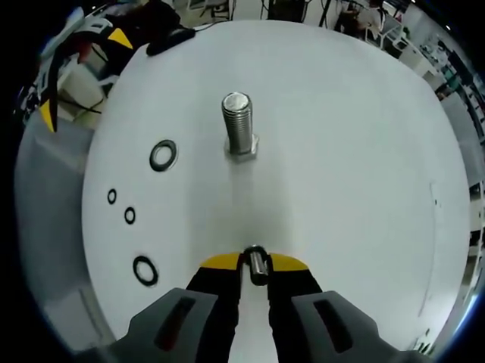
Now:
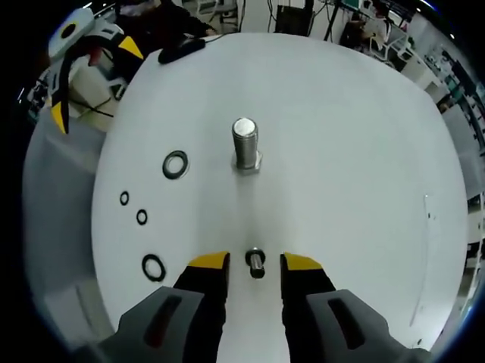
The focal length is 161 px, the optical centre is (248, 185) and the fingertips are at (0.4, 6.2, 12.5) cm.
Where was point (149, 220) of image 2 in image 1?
[137, 219]
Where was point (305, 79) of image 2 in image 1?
[301, 63]
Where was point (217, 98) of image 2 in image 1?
[208, 84]
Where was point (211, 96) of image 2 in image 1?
[201, 82]
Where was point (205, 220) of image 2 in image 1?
[197, 215]
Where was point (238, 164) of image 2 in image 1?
[232, 150]
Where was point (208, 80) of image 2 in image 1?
[197, 67]
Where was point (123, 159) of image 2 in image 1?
[111, 155]
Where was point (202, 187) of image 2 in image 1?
[193, 178]
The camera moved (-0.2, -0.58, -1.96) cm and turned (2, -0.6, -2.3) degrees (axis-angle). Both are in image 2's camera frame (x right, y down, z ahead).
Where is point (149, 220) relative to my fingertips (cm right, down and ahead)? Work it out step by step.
Match in image 1: (137, 219)
Lens distortion: too large to triangulate
Depth by eye ≈ 15.6 cm
Right of the camera ≈ -11.3 cm
Down from the camera ≈ 4.1 cm
Offset = (right, down, depth) - fingertips = (-11.3, 4.1, 15.6) - (0.4, 6.2, 12.5) = (-11.7, -2.1, 3.1) cm
Would the fingertips close on that exact spot? no
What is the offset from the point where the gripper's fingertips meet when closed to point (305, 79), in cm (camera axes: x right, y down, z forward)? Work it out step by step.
Match in image 1: (301, 63)
Lens distortion: too large to triangulate
Depth by eye ≈ 20.9 cm
Right of the camera ≈ 9.4 cm
Down from the camera ≈ -17.2 cm
Offset = (right, down, depth) - fingertips = (9.4, -17.2, 20.9) - (0.4, 6.2, 12.5) = (9.0, -23.4, 8.4) cm
Would the fingertips close on that exact spot? no
